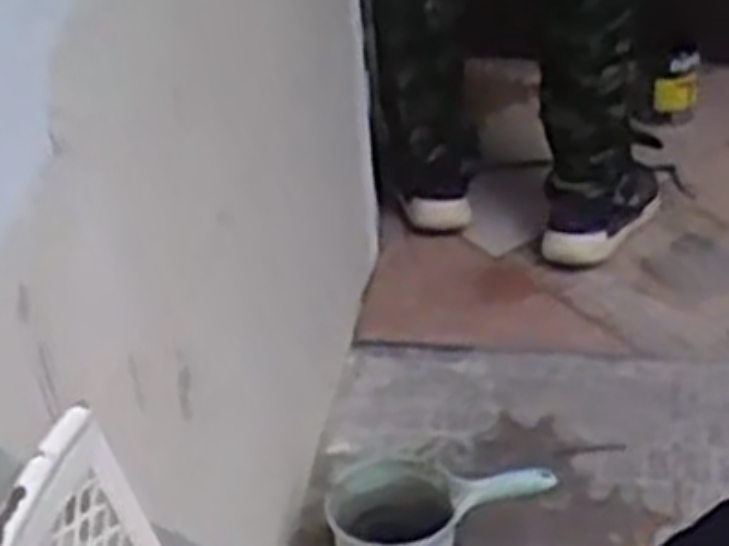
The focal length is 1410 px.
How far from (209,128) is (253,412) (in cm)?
30.1

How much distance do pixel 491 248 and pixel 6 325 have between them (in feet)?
3.944

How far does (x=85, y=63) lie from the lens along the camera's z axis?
35.13 inches

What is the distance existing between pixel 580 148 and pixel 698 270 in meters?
0.243

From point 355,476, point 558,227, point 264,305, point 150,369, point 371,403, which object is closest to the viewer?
point 150,369

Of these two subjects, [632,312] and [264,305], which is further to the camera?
[632,312]

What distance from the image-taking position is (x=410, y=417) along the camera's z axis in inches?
67.62

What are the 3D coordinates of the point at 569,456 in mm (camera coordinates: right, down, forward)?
(233, 209, 1605)

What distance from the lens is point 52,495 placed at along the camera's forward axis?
620 millimetres

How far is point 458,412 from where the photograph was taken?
172.0 cm

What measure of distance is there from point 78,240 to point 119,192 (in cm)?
7.5

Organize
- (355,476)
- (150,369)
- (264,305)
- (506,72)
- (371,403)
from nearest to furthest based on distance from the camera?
(150,369) → (264,305) → (355,476) → (371,403) → (506,72)

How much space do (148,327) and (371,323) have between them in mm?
834

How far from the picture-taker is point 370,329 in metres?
1.869

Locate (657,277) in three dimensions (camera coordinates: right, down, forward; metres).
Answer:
(0.404, 0.006, 1.938)

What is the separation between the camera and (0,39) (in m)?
0.848

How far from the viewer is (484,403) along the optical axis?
5.688 feet

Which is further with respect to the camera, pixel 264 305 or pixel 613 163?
pixel 613 163

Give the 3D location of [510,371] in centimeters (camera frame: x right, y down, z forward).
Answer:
(18.5, 12.5, 178.3)

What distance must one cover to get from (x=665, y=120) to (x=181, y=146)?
4.201ft

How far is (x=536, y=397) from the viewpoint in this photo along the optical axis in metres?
1.739

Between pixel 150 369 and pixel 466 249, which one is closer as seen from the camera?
pixel 150 369

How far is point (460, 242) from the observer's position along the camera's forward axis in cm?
200.9
